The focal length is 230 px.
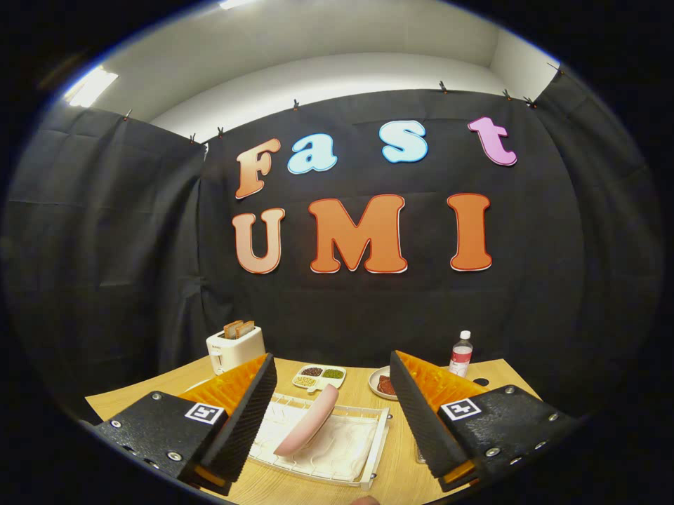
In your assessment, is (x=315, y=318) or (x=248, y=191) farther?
(x=248, y=191)

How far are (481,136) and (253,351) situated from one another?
4.084 ft

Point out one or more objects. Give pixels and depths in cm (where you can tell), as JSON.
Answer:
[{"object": "clear bottle", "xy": [461, 354]}, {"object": "small white divided tray", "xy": [319, 376], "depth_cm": 61.2}, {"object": "white toaster", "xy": [234, 349], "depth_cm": 55.4}, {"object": "wooden bench", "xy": [397, 463]}, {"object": "pale cloth", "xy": [338, 442]}, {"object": "small white dish", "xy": [375, 382], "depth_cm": 56.4}]

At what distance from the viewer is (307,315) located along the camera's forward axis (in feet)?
2.77

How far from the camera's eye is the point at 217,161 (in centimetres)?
108.3

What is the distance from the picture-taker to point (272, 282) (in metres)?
0.90

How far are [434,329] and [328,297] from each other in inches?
15.77

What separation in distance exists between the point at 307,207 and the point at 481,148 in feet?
2.47

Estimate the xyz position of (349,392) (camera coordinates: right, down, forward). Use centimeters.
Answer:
(4.0, 44.8, 53.0)

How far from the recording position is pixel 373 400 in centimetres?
48.0

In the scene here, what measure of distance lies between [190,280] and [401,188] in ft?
3.48

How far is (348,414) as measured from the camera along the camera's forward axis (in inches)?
15.77

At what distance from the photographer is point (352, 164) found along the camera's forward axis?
82.9cm

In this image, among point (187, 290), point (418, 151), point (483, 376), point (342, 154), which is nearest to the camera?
point (483, 376)

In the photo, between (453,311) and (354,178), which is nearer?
(453,311)

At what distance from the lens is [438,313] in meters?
0.70

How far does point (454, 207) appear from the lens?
70.0 centimetres

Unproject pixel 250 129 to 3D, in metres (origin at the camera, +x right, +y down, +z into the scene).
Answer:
(-0.467, -0.790, 1.036)
